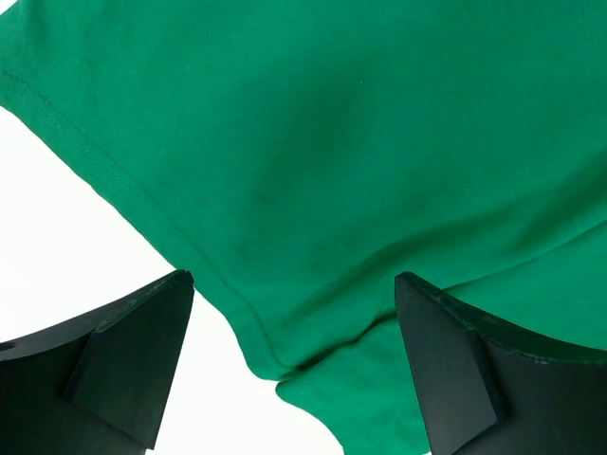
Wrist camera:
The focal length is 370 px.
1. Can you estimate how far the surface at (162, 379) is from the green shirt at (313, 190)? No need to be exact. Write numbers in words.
one hundred six millimetres
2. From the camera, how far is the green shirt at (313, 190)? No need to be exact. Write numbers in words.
one hundred eighty-three millimetres
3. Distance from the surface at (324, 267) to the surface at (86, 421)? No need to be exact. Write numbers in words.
one hundred thirty-eight millimetres
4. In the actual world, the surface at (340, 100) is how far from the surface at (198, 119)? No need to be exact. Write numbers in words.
sixty-nine millimetres
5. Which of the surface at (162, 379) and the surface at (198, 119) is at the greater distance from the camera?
the surface at (198, 119)
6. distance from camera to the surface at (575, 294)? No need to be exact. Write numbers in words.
one hundred eighty-one millimetres
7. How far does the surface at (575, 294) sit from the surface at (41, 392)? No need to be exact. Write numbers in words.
two hundred fourteen millimetres
